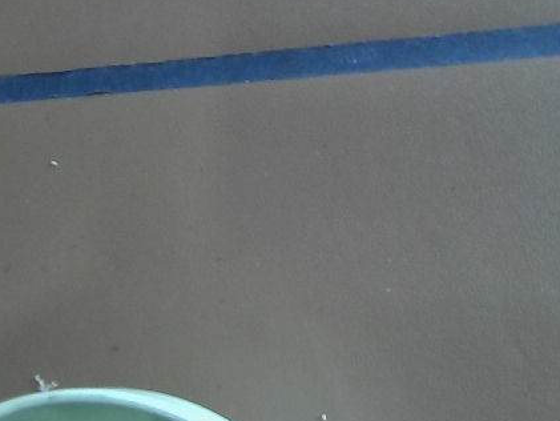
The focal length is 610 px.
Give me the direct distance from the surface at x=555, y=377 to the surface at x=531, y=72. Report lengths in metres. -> 0.095 metres
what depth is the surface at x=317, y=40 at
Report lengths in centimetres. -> 20.5 centimetres
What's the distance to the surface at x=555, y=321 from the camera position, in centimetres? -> 19.2 centimetres
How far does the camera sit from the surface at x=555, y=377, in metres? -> 0.191 metres
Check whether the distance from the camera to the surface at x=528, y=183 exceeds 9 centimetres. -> yes
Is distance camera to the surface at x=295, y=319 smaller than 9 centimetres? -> no
